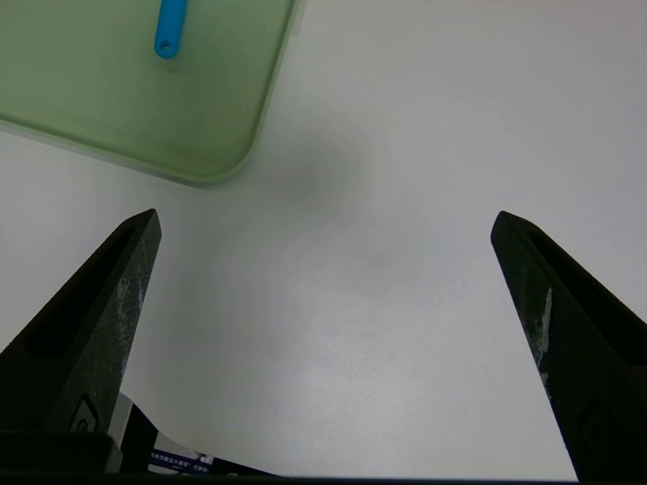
i need the depth for the point at (38, 291)
In cm, please. 26.8
The point at (195, 45) — depth? In cm, please. 27.6
Camera-to-point at (164, 413) range? In cm, please. 27.6
I'd like the distance from the camera to the point at (3, 99). In cm, please. 26.4
Find out if the point at (14, 273) is farther than 40cm from the camera
Answer yes or no. No.
Camera-to-point at (320, 42) range? In cm, please. 28.6
distance from camera to the point at (236, 120)? In cm, please. 27.8
what is distance between the point at (195, 45) and the point at (320, 42)
In cm, please. 8.1
